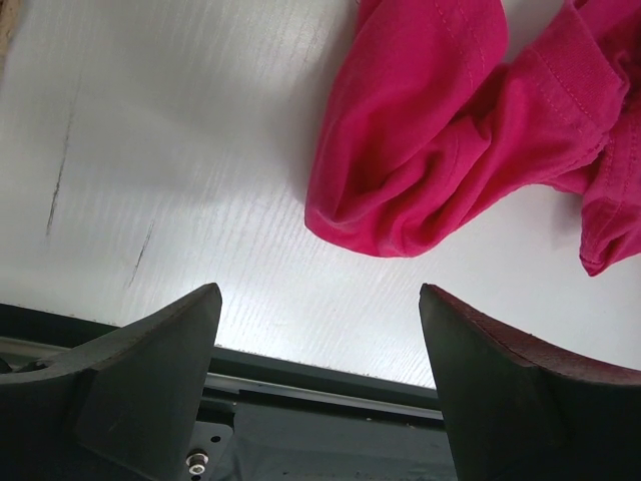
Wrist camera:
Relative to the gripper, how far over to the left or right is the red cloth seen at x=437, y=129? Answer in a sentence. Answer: With respect to the gripper tips, the lateral displacement of the red cloth seen at x=437, y=129 is 4.5 centimeters right.
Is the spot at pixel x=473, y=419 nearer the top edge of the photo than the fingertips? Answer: No.
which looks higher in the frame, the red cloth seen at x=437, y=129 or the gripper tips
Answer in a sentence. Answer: The red cloth seen at x=437, y=129 is higher in the frame.
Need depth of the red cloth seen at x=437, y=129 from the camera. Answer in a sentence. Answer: The z-distance from the camera to the red cloth seen at x=437, y=129 is 14.8 centimeters.
